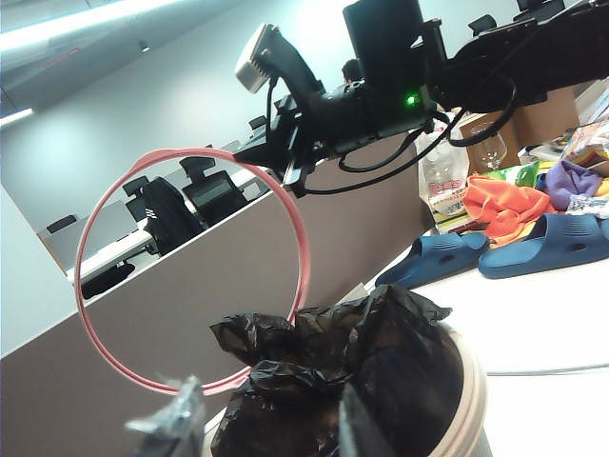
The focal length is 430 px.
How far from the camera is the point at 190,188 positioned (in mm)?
3587

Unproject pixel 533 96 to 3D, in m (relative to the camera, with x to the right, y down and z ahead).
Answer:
(0.169, -0.102, 0.332)

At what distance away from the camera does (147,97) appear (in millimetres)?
5505

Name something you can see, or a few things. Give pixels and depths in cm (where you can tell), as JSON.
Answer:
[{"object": "bottle", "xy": [442, 176], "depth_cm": 110.5}, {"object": "crinkled black garbage bag", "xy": [380, 362], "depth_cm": 30.8}, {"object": "glass", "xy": [490, 149]}, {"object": "pink ring lid", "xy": [78, 286]}]

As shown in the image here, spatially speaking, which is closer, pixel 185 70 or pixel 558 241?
pixel 558 241

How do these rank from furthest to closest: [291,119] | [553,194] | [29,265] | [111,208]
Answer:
[111,208], [29,265], [553,194], [291,119]

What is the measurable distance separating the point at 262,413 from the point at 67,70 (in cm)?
604.8

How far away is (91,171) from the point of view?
5.366m

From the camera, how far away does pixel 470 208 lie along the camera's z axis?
103.8 cm

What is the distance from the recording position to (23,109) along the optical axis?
5.063 meters

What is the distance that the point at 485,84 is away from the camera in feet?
1.098

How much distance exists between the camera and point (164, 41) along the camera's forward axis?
18.084 feet

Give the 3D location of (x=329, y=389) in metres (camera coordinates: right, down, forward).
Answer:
(0.012, 0.112, 0.302)

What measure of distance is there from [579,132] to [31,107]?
5.782m

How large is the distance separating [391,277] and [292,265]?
253 mm

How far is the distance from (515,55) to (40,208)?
5889mm

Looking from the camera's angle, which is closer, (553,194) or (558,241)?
(558,241)

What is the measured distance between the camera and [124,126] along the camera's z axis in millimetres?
5439
